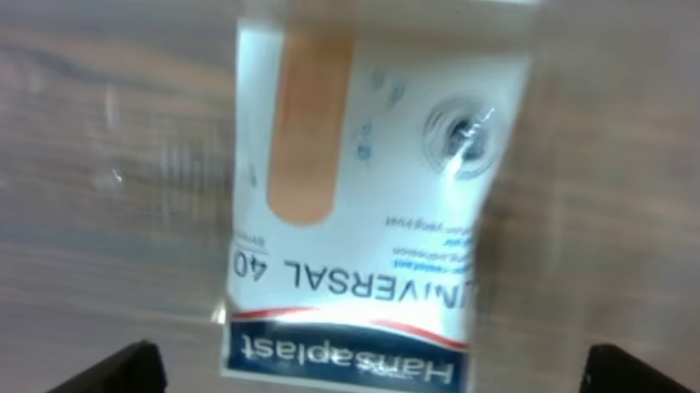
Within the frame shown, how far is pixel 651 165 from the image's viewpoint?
17.3 centimetres

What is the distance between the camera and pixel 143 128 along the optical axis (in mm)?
183

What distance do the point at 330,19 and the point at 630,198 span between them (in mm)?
124

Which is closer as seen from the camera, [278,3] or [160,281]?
[278,3]

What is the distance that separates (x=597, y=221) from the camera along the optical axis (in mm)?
179

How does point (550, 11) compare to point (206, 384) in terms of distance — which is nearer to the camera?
point (550, 11)

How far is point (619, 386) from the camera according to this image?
0.261 ft

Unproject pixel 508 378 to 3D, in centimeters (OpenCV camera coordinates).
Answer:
(6.4, 7.3, 19.8)

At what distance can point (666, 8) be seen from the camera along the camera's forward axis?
0.159 metres

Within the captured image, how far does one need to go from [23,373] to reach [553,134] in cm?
23.3

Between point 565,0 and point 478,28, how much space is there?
0.030 m

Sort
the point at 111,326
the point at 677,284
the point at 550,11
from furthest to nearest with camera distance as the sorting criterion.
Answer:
the point at 111,326 > the point at 677,284 > the point at 550,11

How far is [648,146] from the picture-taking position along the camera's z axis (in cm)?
17.1

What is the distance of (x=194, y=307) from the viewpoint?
0.200 metres

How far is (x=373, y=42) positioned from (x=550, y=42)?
0.060m

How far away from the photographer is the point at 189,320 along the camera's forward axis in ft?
0.660

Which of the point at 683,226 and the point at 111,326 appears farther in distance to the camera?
the point at 111,326

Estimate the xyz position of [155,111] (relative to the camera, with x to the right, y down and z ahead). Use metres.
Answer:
(-0.070, -0.031, 0.181)

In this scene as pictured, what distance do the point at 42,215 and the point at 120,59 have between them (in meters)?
0.069

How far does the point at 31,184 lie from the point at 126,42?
0.067 meters

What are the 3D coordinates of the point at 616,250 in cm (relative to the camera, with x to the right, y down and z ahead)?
(9.9, 2.0, 18.2)

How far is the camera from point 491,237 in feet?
0.603

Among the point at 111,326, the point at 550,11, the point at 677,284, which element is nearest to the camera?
the point at 550,11
